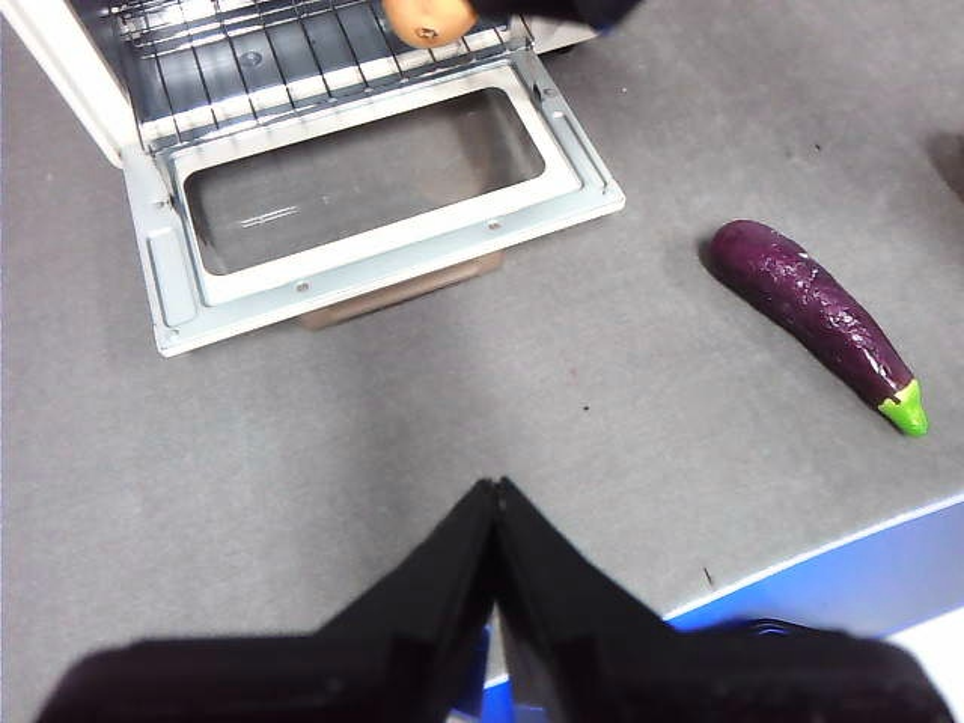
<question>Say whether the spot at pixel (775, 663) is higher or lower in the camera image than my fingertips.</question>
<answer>The spot at pixel (775, 663) is lower in the camera image.</answer>
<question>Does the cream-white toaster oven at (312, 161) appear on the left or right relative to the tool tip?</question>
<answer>Left, I think.</answer>
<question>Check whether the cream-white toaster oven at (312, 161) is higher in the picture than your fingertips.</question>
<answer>Yes.</answer>
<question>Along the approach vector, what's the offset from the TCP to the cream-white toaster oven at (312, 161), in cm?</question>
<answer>About 40.6 centimeters along the axis.</answer>
